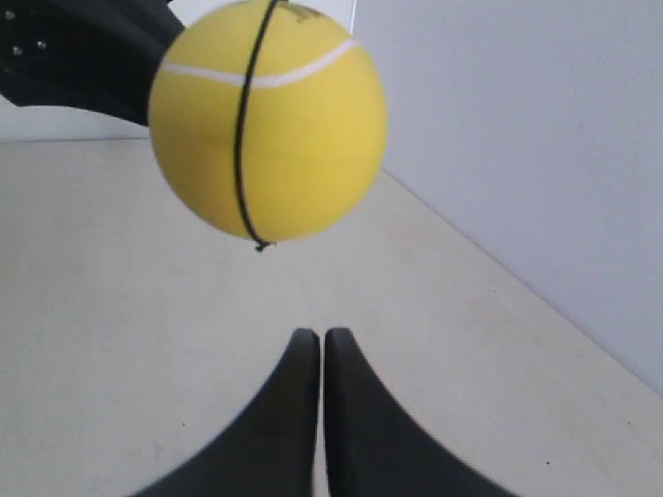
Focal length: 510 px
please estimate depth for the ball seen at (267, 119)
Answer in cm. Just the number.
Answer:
10.8
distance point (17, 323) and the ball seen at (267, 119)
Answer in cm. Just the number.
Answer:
38.5
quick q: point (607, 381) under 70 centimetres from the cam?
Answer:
yes
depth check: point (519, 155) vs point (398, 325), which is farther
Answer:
point (519, 155)
